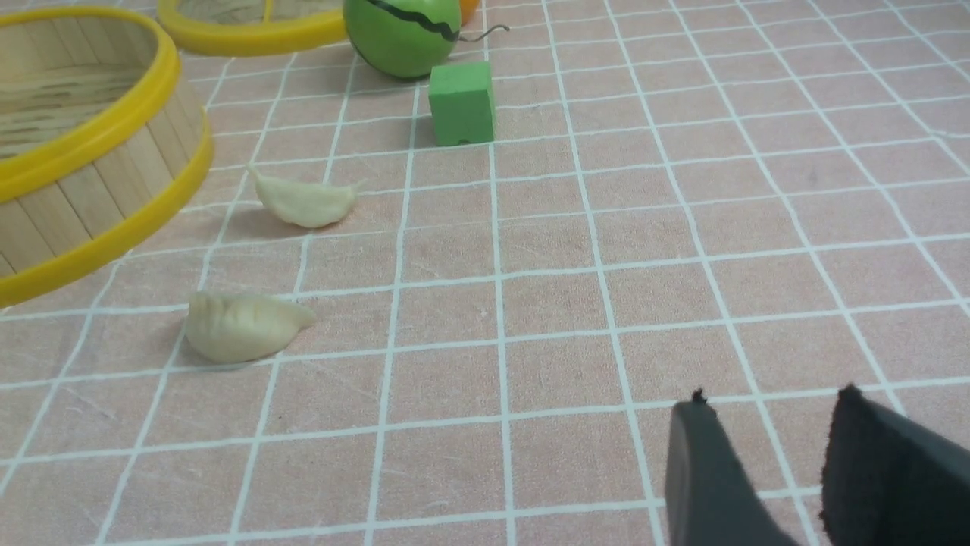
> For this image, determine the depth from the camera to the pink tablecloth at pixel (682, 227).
roughly 341 mm
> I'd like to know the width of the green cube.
roughly 36 mm
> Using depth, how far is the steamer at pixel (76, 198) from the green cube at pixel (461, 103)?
roughly 203 mm
